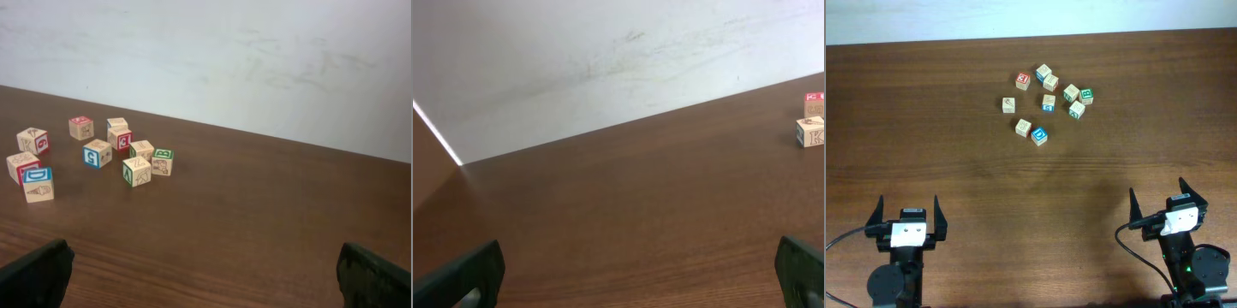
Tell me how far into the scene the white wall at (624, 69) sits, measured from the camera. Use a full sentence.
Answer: By my estimate, the white wall at (624, 69) is 57.5 cm from the camera.
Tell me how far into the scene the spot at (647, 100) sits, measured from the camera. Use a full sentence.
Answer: By my estimate, the spot at (647, 100) is 60.5 cm from the camera.
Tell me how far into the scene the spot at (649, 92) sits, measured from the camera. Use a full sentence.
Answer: By my estimate, the spot at (649, 92) is 59.5 cm from the camera.
